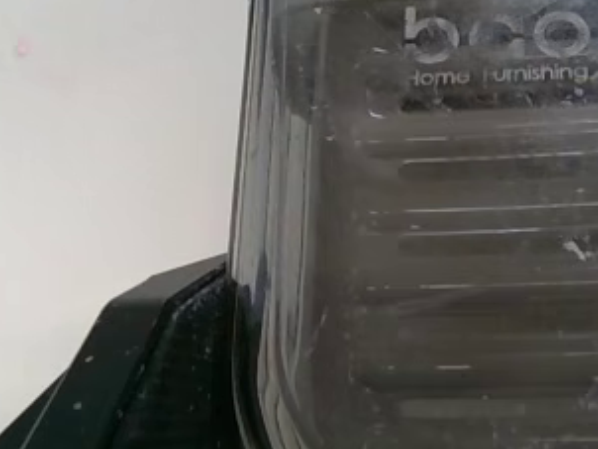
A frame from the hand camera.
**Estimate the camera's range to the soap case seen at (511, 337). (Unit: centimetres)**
Estimated at 7.9 cm.

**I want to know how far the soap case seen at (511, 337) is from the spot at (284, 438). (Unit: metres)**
Roughly 0.026 m.

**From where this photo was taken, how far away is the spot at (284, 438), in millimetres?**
Looks like 82 mm.

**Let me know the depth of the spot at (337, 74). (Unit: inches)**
It's 3.6 in away.

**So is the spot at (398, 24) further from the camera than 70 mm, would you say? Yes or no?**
yes

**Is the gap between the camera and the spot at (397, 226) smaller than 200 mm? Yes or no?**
yes

